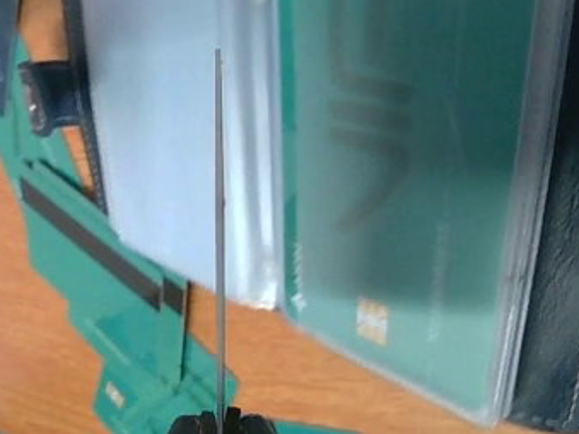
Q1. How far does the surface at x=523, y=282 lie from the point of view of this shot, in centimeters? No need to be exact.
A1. 13

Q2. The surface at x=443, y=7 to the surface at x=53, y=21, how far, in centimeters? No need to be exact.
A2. 14

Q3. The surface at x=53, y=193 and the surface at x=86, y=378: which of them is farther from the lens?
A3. surface at x=86, y=378

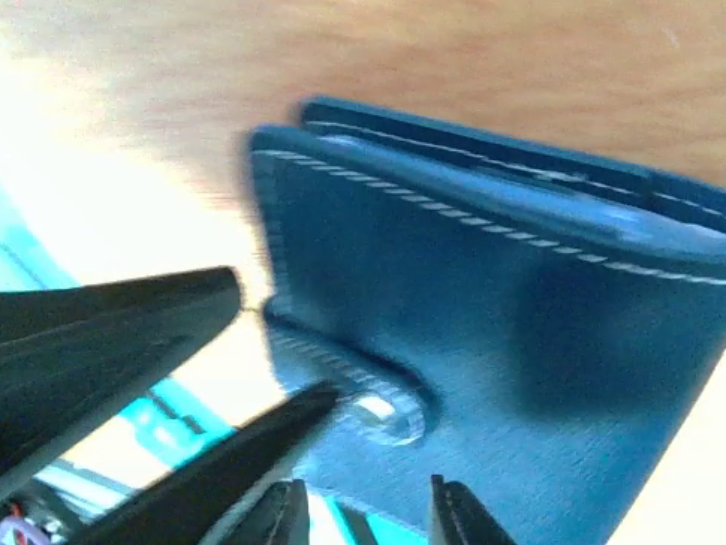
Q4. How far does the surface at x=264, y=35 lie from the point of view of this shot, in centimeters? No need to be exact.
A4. 10

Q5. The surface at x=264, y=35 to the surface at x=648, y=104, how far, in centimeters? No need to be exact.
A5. 6

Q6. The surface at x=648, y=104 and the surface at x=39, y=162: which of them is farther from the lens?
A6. surface at x=39, y=162

